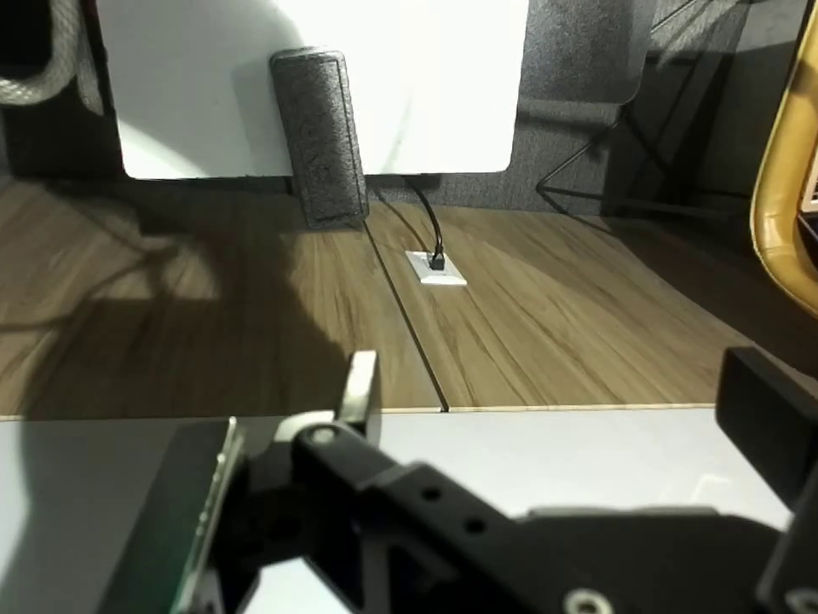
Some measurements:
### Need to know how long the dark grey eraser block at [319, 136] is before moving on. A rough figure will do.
Roughly 129 mm.

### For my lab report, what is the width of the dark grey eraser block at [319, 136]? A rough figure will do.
Roughly 51 mm.

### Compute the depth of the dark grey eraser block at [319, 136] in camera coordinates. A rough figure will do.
Roughly 455 mm.

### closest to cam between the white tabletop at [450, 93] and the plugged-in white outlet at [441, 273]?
The white tabletop.

